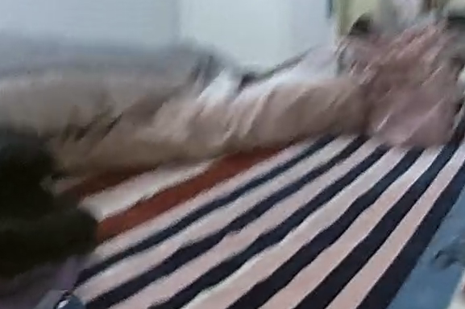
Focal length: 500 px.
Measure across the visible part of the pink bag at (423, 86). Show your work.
Physical size: about 22.6 cm
Opposite edges: (367, 97), (459, 80)
Apparent size = sqrt((459 - 367)^2 + (97 - 80)^2) = 94 px
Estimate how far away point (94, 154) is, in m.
0.911
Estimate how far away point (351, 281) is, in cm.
61.4
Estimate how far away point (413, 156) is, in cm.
107.1
